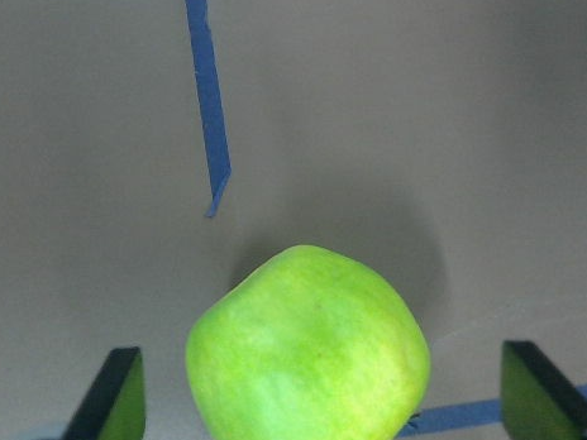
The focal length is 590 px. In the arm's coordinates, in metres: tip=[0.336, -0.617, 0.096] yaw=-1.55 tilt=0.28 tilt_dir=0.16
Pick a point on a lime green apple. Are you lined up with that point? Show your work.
Lime green apple: at (310, 357)
Spot straight below the gripper: (315, 336)
Gap right in the picture ≈ -0.002 m
Gap up in the picture ≈ -0.006 m
Picture right, in the arm's axes = (cos(yaw), sin(yaw)) = (cos(-1.55), sin(-1.55)) = (0.021, -1.000)
Picture up, in the arm's axes = (-sin(yaw), cos(yaw)) = (1.000, 0.021)
Move = gap right × picture right + gap up × picture up = -0.002 × (0.021, -1.000) + (-0.006) × (1.000, 0.021) = (-0.006, 0.002) m
New position = tip + move = (0.336, -0.617) + (-0.006, 0.002) = (0.330, -0.615) m
Distance to move = √((-0.006)² + 0.002²) = 0.006 m
Lined up (within 0.02 m)? 0.006 < 0.02, so yes
